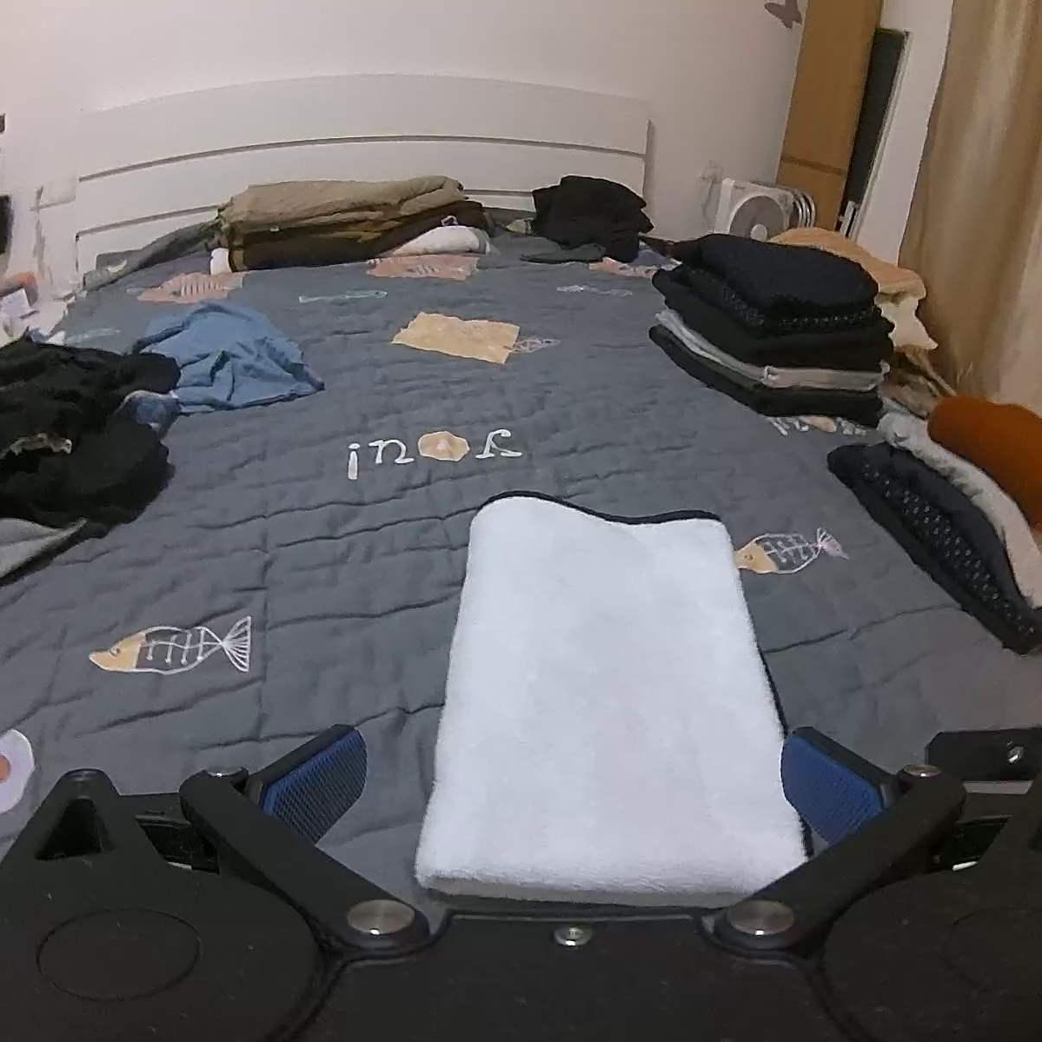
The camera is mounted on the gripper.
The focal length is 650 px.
If you measured straight from the grey quilted bedspread at 345,567 to the white plush towel at 610,743 with a ruler, what would you get?
[a] 64.9 centimeters [b] 28.9 centimeters [c] 43.3 centimeters
[b]

Does the white plush towel at 610,743 have a width larger than 50 centimeters?
[a] Yes [b] No
[b]

Which one is deeper in the image, the blue garment at 234,359 or the grey quilted bedspread?
[a] the grey quilted bedspread [b] the blue garment
[b]

What's the distance to the white plush towel at 610,743 from the camera position?
[a] 36.6 centimeters [b] 18.3 centimeters [c] 73.3 centimeters
[a]

